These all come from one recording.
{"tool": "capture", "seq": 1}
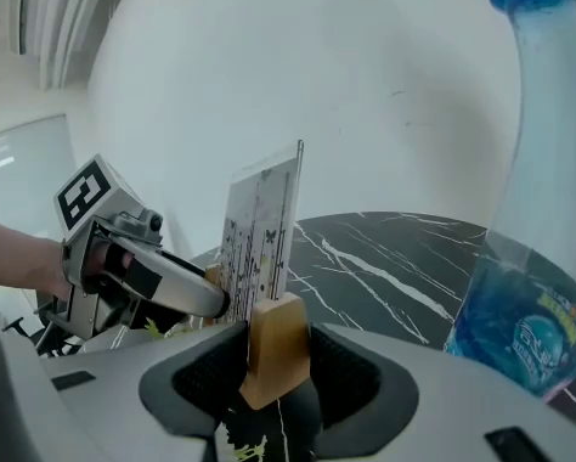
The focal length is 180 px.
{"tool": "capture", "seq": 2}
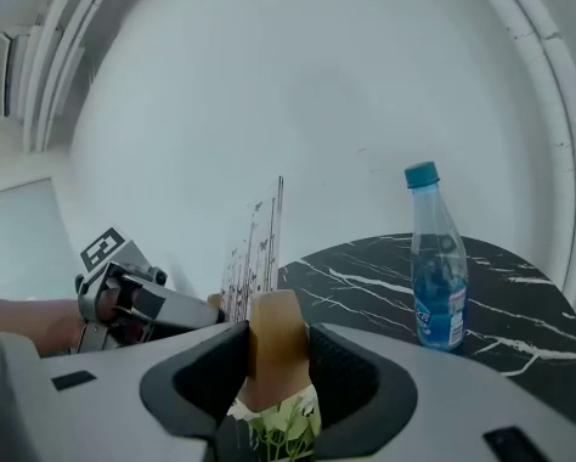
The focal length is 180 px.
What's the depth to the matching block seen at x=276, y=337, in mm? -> 97 millimetres
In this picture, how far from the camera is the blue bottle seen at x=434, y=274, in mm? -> 156 millimetres
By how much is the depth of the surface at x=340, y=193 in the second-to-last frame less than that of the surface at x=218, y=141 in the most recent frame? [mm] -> 190 millimetres
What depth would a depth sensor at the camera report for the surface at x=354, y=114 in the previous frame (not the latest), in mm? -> 407 millimetres
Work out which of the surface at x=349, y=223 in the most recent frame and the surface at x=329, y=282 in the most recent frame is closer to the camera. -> the surface at x=329, y=282 in the most recent frame
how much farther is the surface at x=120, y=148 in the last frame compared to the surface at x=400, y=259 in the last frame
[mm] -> 522 millimetres
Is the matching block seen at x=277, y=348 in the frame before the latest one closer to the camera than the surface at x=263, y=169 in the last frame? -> yes
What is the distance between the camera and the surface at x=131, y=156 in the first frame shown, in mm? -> 1039 millimetres
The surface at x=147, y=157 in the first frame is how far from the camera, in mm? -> 925 millimetres
